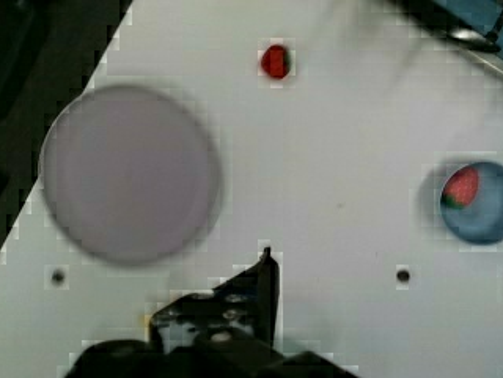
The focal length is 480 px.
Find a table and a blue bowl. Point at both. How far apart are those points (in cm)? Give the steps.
Table: at (326, 134), depth ≈ 58.9 cm
Blue bowl: at (483, 203), depth ≈ 58.8 cm
Difference in the image plane ≈ 20.8 cm
Depth difference = 58.9 - 58.8 = 0.1 cm
Distance = √(difference in the image plane² + depth difference²) = √(20.8² + 0.1²) = 20.8 cm
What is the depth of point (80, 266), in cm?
58.1
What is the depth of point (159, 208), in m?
0.584
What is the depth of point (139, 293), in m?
0.585
